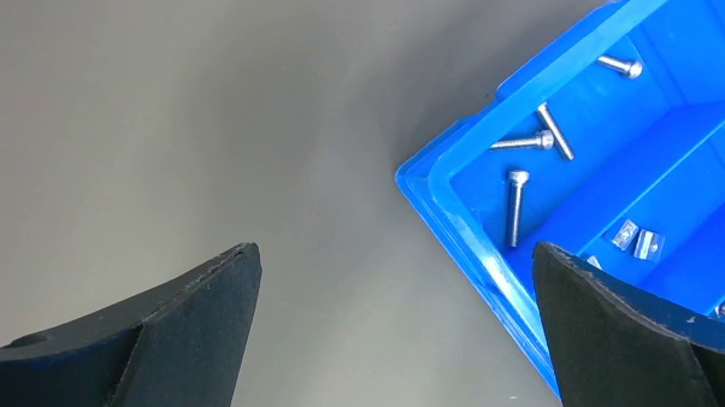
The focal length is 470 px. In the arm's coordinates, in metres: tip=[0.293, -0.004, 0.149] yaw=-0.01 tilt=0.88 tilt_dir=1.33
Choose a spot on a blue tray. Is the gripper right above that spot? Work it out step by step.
Blue tray: at (670, 143)
Going straight down, the gripper lands at: (339, 222)
Offset right in the picture ≈ 0.192 m
Offset up in the picture ≈ 0.044 m
Picture right, in the arm's axes = (cos(yaw), sin(yaw)) = (cos(-0.01), sin(-0.01)) = (1.000, -0.010)
Picture up, in the arm's axes = (-sin(yaw), cos(yaw)) = (0.010, 1.000)
Move = offset right × picture right + offset up × picture up = 0.192 × (1.000, -0.010) + 0.044 × (0.010, 1.000) = (0.192, 0.042) m
Target = tip + move = (0.293, -0.004) + (0.192, 0.042) = (0.485, 0.038) m
Length of the move = √(0.192² + 0.042²) = 0.197 m
Lined up (within 0.02 m)? 0.197 ≥ 0.02, so no
